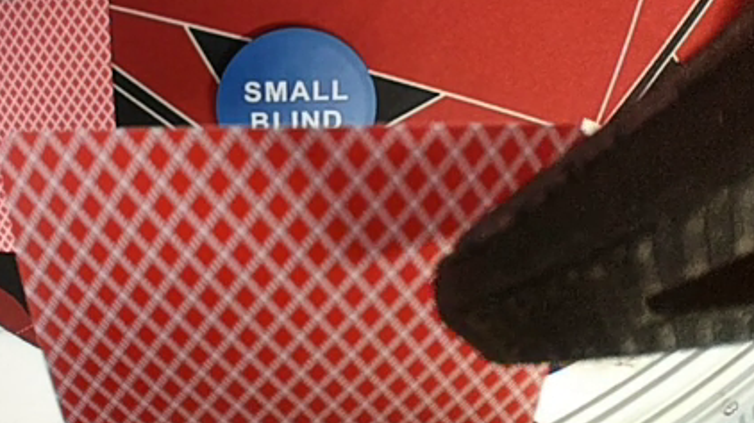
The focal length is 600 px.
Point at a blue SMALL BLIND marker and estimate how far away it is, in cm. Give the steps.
Location: (297, 77)
Edges: (222, 77), (370, 77)
Size in pixels = 370 - 222 = 148 px
Physical size ~ 4.5 cm
Distance from the camera = focal length * physical size / size in pixels = 600 * 4.5 / 148 = 18.2 cm
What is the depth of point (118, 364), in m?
0.066
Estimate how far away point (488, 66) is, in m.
0.187
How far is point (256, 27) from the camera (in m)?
0.179
